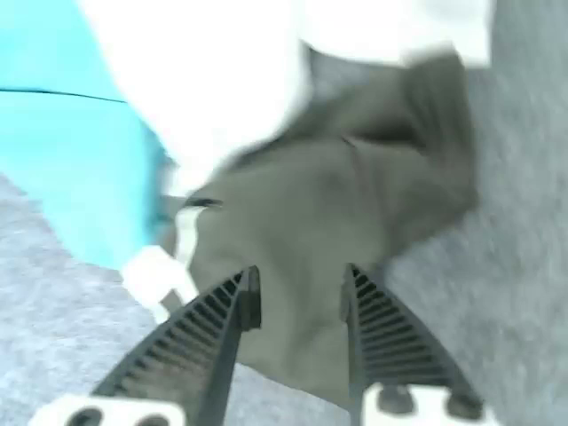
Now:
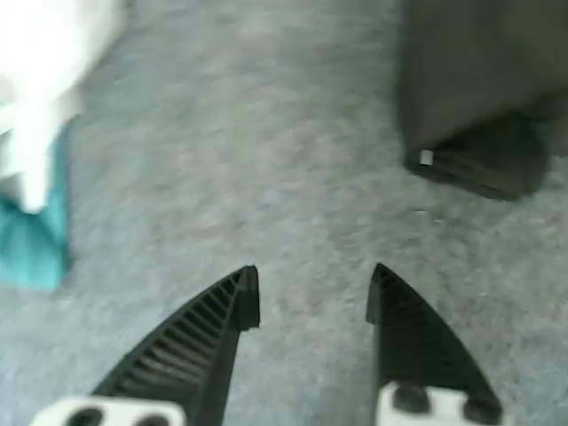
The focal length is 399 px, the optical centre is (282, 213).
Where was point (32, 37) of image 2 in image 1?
[259, 105]
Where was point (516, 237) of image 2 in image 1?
out of view
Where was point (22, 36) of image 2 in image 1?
[252, 102]
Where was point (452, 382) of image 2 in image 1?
on the gripper
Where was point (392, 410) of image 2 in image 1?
on the gripper
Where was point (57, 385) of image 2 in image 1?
hidden
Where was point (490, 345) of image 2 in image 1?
out of view
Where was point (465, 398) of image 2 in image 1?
on the gripper
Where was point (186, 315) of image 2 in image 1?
on the gripper
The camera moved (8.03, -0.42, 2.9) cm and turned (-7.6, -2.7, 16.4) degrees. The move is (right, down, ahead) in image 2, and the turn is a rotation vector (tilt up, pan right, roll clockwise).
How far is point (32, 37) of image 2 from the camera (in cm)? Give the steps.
Match in image 1: (259, 105)
Lens distortion: small
With the camera's turn undone = (259, 105) rotated by (7.6, 2.7, -16.4) degrees = (238, 56)
Shift in x = 238 − 32 = 206 px
Pixels from centre = 238 − 282 = -44 px
Depth = (focal length × move right − pixels from centre × move ahead) / shift = (399 × 8.03 − (-44) × 2.9) / 206 = (3203.97 − (-127.6)) / 206 = 3331.57 / 206 = 16.2 cm
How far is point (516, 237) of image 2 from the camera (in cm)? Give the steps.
Match in image 1: out of view, so can't triangulate
Depth ≈ 22.2 cm
